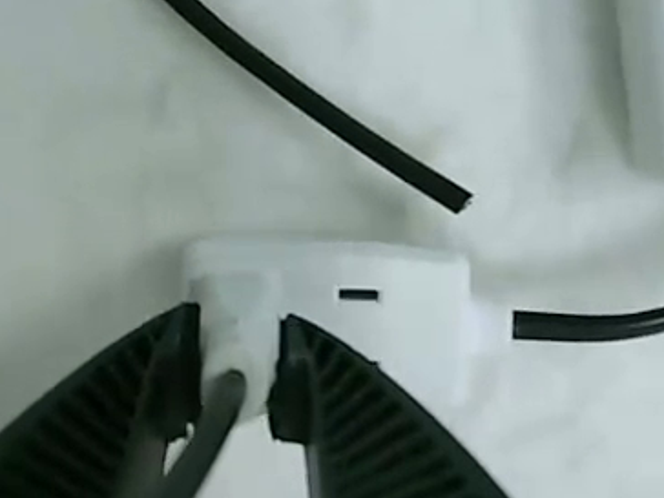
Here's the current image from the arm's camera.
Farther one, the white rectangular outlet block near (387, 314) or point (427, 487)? the white rectangular outlet block near (387, 314)
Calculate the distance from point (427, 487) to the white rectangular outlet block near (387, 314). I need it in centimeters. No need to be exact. 5 centimeters
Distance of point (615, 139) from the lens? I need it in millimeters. 157 millimeters
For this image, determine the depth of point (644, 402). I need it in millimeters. 159 millimeters
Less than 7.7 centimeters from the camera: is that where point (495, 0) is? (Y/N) N
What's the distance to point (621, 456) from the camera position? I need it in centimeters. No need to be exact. 16 centimeters
